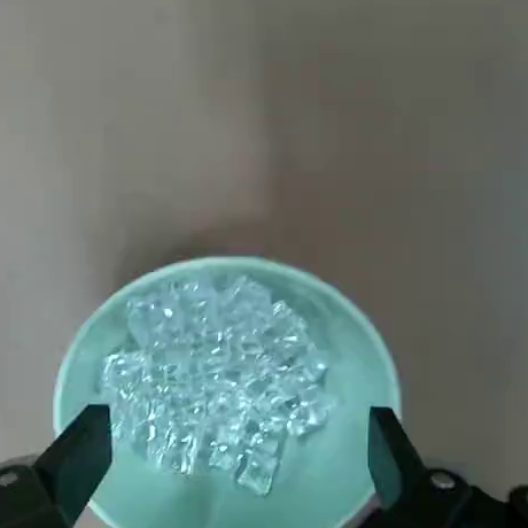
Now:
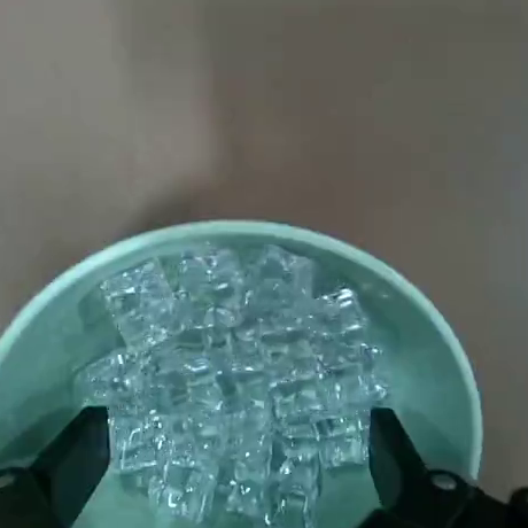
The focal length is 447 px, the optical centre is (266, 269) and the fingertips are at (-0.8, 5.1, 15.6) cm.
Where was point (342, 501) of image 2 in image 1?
[302, 464]
